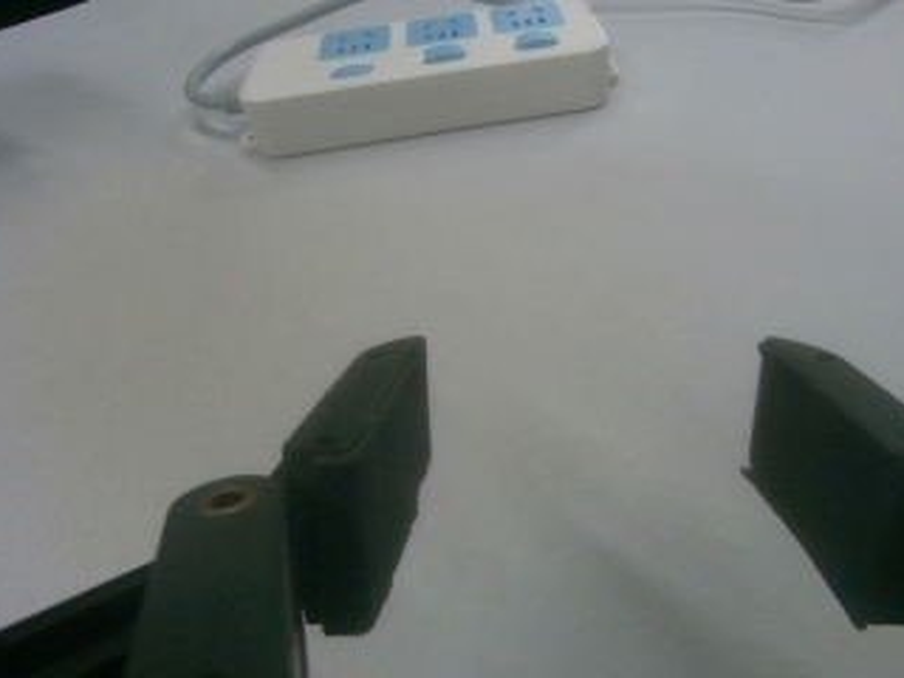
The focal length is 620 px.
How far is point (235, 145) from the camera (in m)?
0.30
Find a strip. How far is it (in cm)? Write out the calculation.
Pixel: (422, 72)
Endpoints: (241, 103), (607, 45)
Apparent size = √((607 - 241)² + (103 - 45)²) = 371 px
Real size ≈ 16.2 cm
Distance from the camera = focal length · real size / apparent size = 620 · 16.2 / 371 = 27.1 cm
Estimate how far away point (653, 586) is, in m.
0.14
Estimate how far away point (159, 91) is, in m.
0.35
